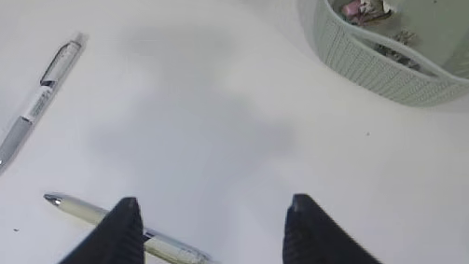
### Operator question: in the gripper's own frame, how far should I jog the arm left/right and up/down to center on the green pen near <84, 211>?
left by 9.8 centimeters, down by 15.0 centimeters

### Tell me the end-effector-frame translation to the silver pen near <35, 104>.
left by 14.7 centimeters, down by 8.5 centimeters, forward by 26.8 centimeters

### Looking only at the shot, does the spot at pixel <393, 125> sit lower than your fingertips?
no

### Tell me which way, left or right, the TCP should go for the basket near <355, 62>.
right

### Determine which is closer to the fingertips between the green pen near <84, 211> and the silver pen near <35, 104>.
the green pen

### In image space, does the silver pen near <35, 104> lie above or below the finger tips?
above

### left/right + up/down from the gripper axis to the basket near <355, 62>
right by 12.1 centimeters, down by 4.3 centimeters

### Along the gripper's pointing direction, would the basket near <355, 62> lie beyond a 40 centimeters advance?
no

